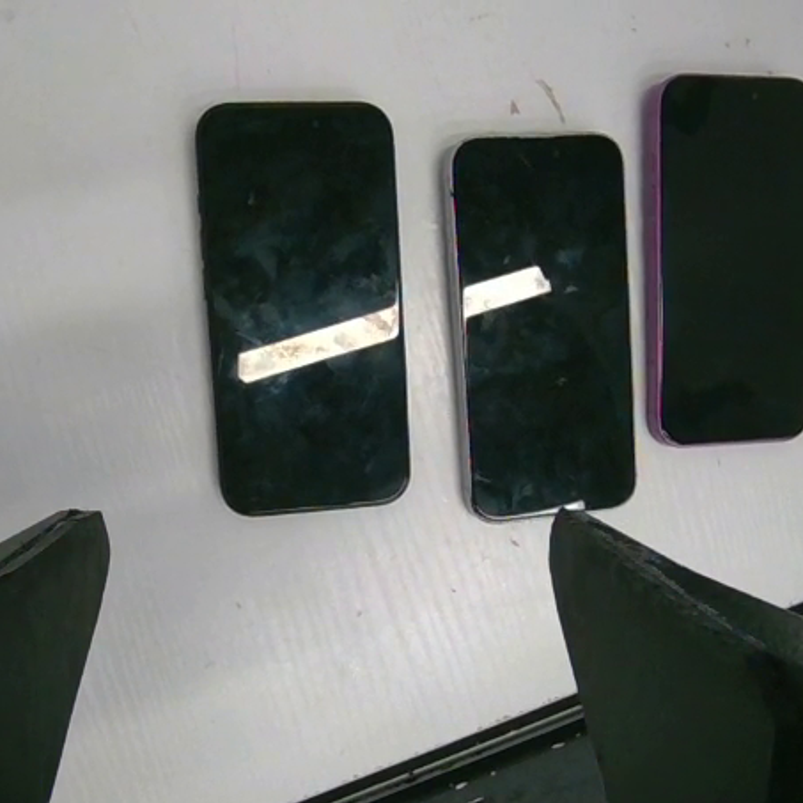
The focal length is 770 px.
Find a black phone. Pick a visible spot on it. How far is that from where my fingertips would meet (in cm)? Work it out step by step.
Where the fingertips would meet: pixel (325, 529), depth ≈ 14.9 cm
Black phone: pixel (738, 123), depth ≈ 30.7 cm
Forward = object depth - fingertip depth = 30.7 - 14.9 = 15.8 cm
Right of the fingertips ≈ 16.4 cm
Down from the fingertips ≈ -14.3 cm
Straight-line distance = √(forward² + right² + down²) = √(15.8² + 16.4² + (-14.3)²) = 26.9 cm
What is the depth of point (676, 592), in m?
0.098
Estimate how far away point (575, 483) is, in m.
0.304
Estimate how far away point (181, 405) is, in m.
0.282
